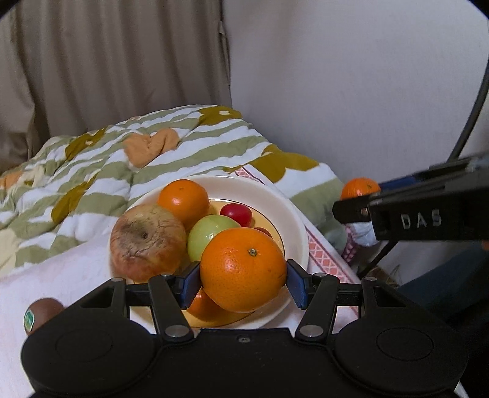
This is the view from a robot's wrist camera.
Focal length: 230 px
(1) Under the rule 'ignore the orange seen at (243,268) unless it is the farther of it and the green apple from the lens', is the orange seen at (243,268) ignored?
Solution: yes
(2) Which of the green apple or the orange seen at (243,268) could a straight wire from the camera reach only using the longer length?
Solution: the green apple
